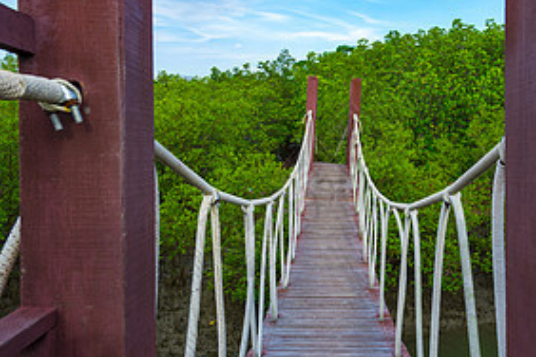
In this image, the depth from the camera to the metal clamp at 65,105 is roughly 1.33 m.
